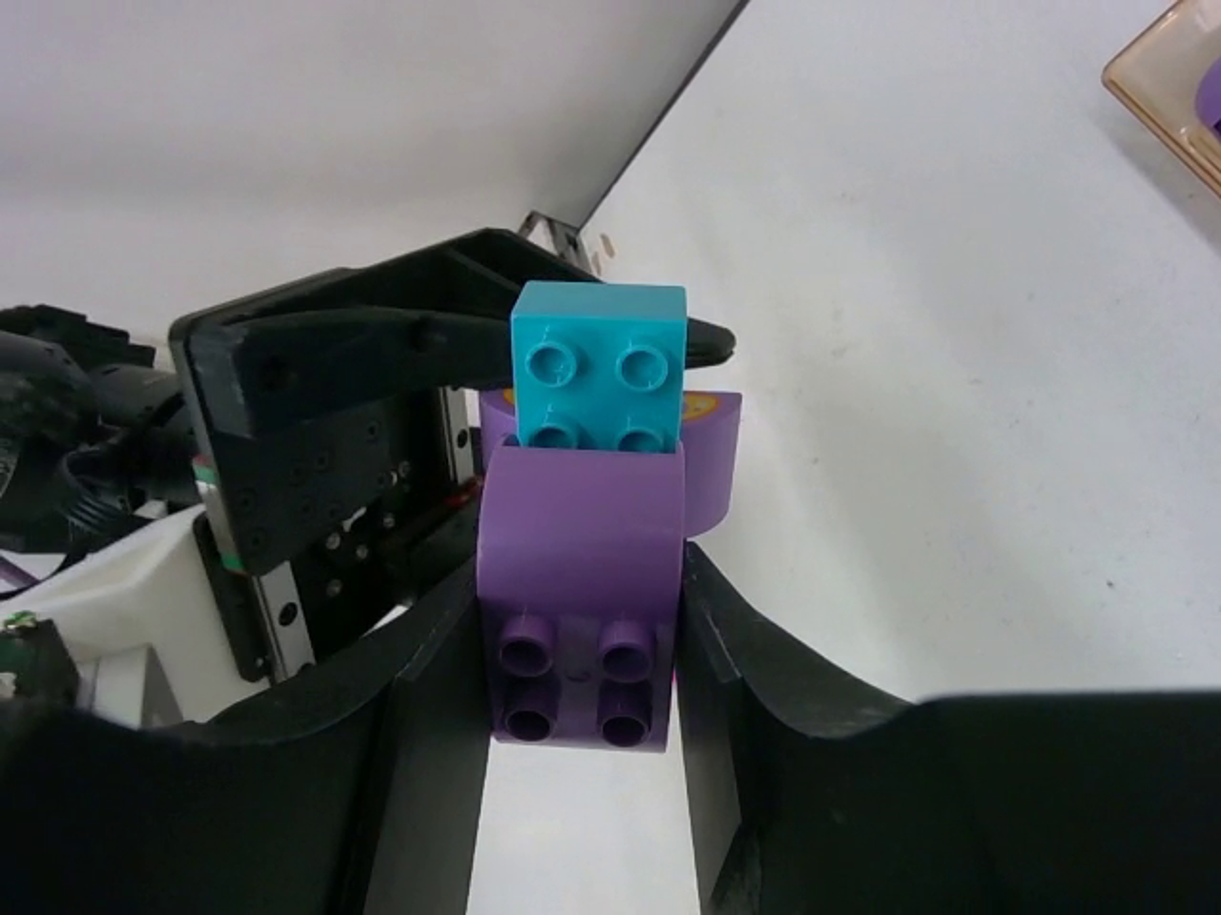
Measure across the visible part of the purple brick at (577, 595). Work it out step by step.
Physical span ≈ 5.1 cm
Edge pixels: (571, 744), (583, 451)
Apparent span = √((583 − 571)² + (744 − 451)²) = 293 px
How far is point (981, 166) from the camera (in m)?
0.38
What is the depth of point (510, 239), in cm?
21.4
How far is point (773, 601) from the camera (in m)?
0.45
